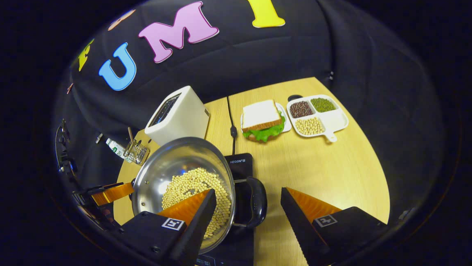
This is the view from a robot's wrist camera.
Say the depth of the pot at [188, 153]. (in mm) 266
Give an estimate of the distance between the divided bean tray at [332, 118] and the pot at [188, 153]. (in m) 0.363
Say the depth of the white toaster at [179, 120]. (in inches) 12.5
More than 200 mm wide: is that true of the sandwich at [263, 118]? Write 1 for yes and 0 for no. 0
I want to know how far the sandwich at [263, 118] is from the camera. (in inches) 12.9
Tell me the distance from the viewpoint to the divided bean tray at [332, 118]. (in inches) 11.5
